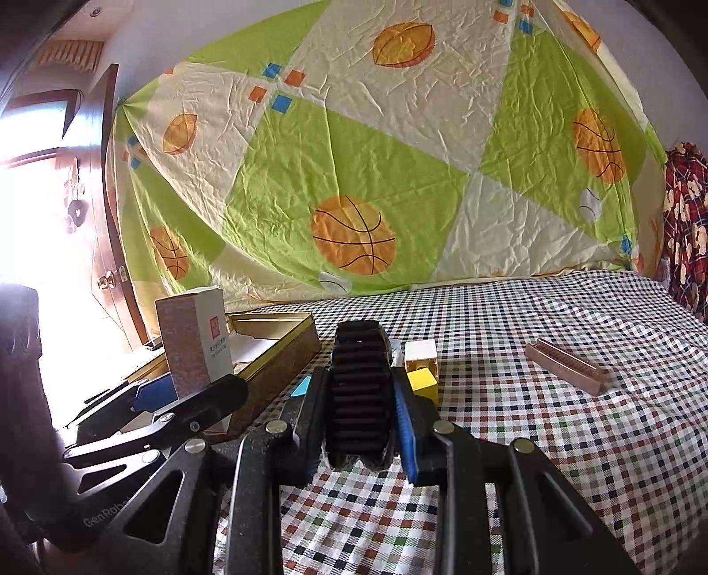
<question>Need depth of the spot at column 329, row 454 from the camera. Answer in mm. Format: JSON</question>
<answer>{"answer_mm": 95}</answer>
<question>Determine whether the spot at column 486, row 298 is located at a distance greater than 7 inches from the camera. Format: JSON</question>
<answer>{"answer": true}</answer>
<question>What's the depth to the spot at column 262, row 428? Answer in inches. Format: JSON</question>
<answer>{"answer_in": 3.0}</answer>
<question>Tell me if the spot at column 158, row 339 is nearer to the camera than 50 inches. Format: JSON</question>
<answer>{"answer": true}</answer>
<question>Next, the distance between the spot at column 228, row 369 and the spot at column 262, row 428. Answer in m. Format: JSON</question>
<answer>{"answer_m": 0.077}</answer>
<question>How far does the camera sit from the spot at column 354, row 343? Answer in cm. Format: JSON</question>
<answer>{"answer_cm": 12.2}</answer>
